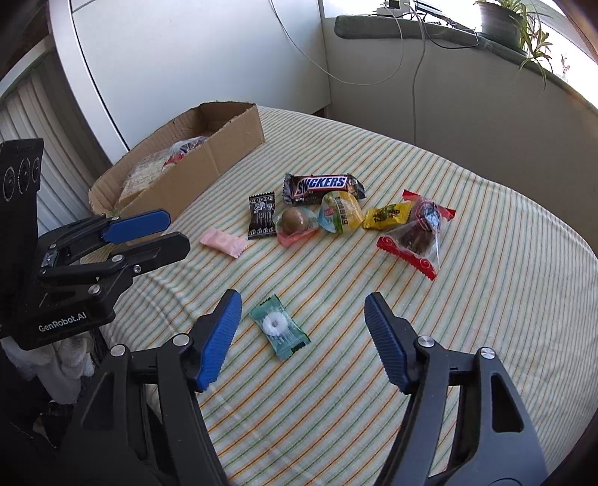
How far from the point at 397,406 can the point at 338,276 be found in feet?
0.367

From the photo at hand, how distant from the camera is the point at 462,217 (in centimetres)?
19.5

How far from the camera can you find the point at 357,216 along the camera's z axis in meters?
0.201

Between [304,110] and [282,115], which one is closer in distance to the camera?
[282,115]

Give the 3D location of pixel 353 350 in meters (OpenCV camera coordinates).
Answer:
(0.036, 0.079, 0.143)

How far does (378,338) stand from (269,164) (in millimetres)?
253

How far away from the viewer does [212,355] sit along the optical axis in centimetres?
7.2

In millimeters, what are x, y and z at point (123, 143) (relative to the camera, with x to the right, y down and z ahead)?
(-315, -164, 293)

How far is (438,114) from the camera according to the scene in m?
0.463

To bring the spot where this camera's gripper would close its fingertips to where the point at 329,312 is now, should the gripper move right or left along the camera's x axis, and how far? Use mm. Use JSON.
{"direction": "right", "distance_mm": 20}

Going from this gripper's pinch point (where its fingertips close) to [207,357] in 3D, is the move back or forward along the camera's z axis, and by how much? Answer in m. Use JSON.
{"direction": "back", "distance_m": 0.061}

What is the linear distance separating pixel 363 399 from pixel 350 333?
1.95 inches

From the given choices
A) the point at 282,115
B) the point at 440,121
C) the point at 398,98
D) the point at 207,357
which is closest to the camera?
the point at 207,357

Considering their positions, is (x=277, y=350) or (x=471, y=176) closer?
(x=277, y=350)

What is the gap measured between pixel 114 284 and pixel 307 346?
128 millimetres

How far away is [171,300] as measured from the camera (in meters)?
0.182

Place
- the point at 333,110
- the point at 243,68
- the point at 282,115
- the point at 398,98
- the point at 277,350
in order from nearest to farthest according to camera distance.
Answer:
the point at 277,350 < the point at 282,115 < the point at 243,68 < the point at 398,98 < the point at 333,110

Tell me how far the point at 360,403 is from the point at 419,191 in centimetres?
21.1

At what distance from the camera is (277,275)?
188mm

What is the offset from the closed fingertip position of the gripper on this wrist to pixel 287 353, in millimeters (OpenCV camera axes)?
(-10, 45, 16)

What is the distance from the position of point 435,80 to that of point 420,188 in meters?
0.427

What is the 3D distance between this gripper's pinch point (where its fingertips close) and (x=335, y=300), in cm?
4.9

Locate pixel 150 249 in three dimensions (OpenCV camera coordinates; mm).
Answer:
(-89, 8, 115)

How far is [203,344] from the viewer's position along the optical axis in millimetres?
72

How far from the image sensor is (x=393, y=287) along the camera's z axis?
0.168 metres

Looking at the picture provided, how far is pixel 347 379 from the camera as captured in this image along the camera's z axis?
131 millimetres
